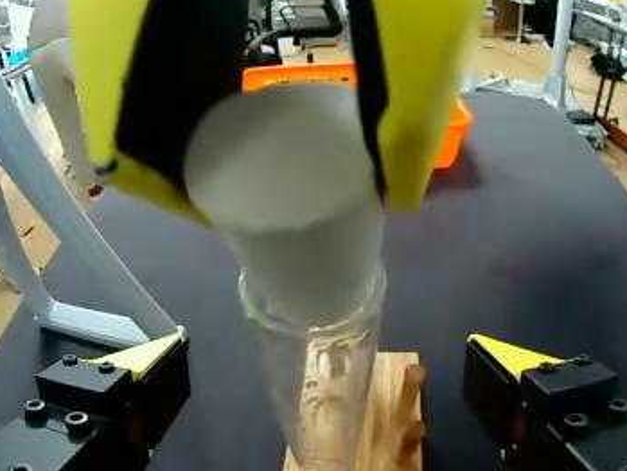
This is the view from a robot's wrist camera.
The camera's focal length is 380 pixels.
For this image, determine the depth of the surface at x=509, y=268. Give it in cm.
30.9
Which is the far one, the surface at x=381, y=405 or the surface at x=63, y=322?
surface at x=63, y=322
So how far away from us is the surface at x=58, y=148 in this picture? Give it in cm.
243.4
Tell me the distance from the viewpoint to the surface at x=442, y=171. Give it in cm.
42.3
